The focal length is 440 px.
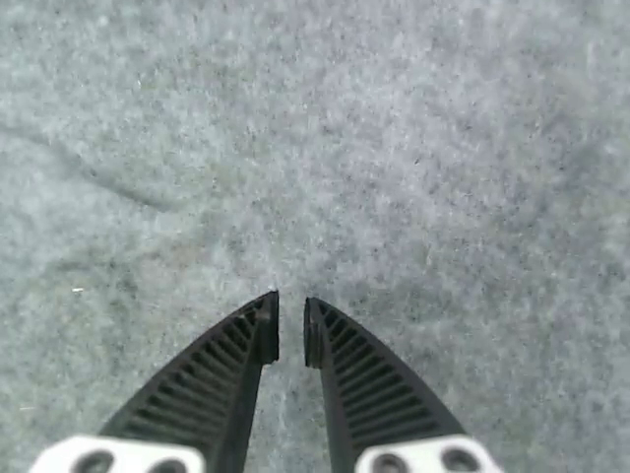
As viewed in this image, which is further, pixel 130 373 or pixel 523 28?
pixel 523 28

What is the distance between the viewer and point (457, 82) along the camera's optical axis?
0.171 m

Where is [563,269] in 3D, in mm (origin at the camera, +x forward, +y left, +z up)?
(163, -88, -12)

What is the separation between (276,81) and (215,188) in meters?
0.046

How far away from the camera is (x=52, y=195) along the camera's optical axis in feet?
0.479

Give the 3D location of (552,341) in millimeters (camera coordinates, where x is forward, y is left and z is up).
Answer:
(159, -81, -37)

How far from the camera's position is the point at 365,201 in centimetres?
16.1

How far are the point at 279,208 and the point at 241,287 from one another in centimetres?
3.1

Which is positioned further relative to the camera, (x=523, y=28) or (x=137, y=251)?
(x=523, y=28)

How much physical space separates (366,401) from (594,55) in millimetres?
170

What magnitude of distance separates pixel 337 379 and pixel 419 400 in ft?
0.059

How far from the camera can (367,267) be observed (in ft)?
0.518

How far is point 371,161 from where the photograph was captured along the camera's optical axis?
16.4 centimetres

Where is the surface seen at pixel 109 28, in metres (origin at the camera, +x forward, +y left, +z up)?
(0.162, 0.078, 0.076)

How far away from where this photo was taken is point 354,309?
15.6 cm

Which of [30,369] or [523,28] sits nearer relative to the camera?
[30,369]

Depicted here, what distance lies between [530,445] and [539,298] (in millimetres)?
51

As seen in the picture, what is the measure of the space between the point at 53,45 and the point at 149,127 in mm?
46

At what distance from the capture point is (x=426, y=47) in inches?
6.79

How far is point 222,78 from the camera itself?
163mm

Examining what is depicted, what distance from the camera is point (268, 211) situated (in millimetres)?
158
